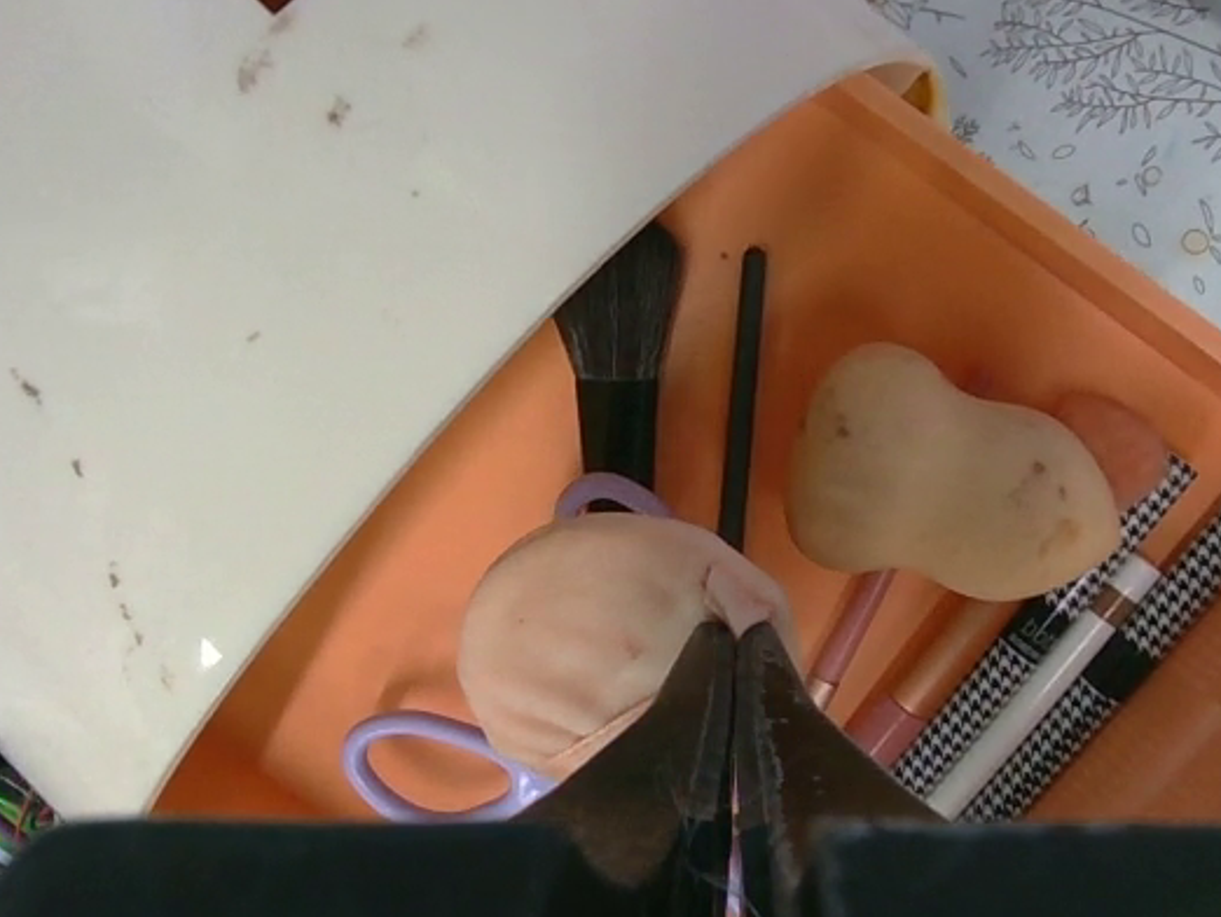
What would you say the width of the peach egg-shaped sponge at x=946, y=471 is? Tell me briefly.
roughly 0.031 m
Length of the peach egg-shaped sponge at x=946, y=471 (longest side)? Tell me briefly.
Approximately 0.054 m.
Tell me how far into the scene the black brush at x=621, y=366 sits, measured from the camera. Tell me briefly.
Around 0.184 m.
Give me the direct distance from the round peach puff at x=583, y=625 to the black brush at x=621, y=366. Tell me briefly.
Around 0.059 m, point to point.
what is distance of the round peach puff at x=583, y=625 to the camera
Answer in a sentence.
It's about 0.144 m away.
